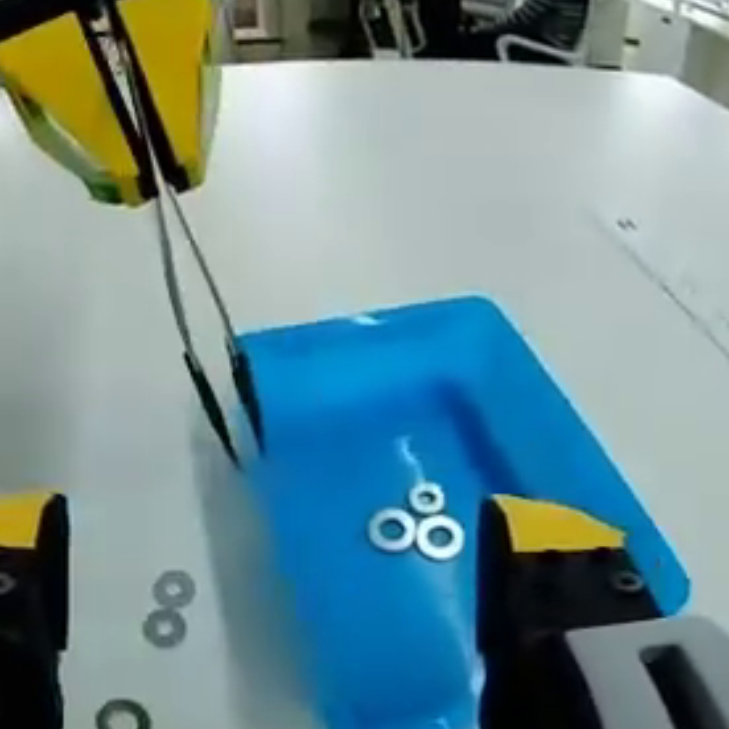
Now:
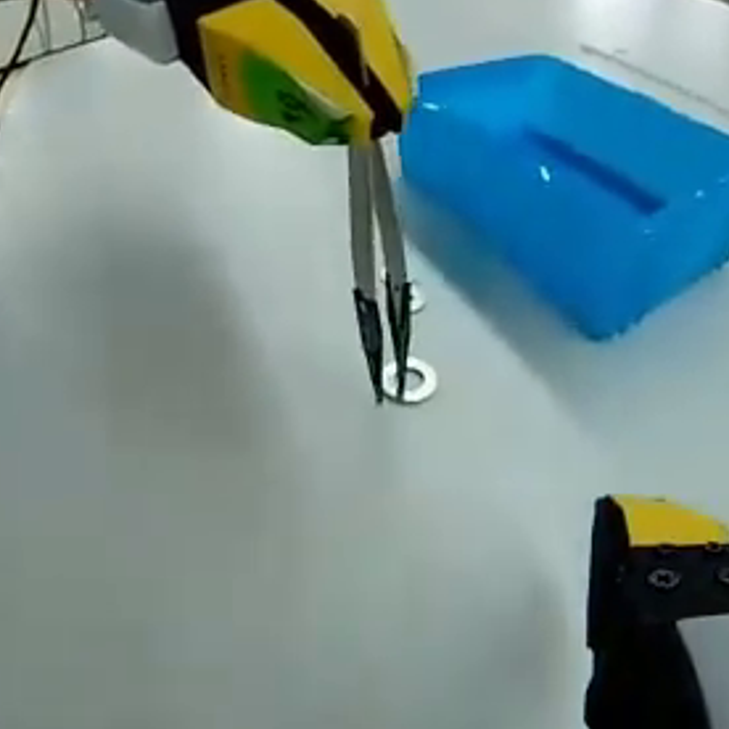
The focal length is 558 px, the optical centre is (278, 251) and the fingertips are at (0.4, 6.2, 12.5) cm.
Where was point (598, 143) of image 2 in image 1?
[511, 435]
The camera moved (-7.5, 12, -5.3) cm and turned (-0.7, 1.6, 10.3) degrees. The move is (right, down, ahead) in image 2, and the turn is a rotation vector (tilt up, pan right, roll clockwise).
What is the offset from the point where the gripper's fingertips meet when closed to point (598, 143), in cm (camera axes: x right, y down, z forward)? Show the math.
In image 1: (511, 435)
Lens distortion: too large to triangulate
Estimated depth ≈ 27.8 cm
Right of the camera ≈ 18.3 cm
Down from the camera ≈ -6.1 cm
Offset = (right, down, depth) − fingertips = (18.3, -6.1, 27.8) − (0.4, 6.2, 12.5) = (17.9, -12.3, 15.3) cm
Between the fingers? no
